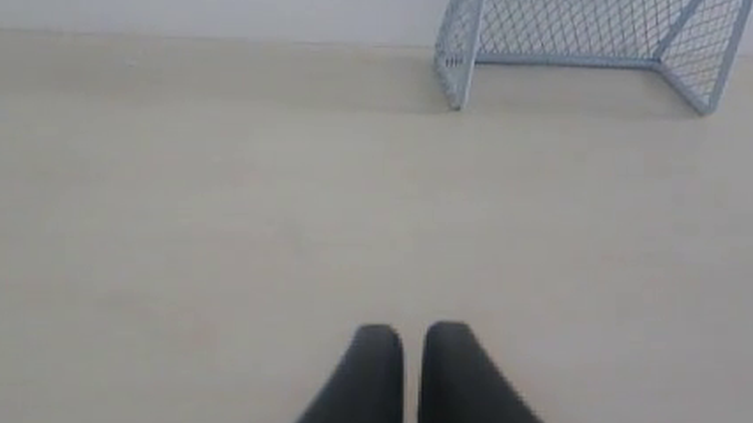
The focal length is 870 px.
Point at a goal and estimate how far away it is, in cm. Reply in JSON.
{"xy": [596, 13], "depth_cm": 68.8}
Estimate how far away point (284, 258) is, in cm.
44.3
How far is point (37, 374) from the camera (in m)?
0.357
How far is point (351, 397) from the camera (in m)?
0.092
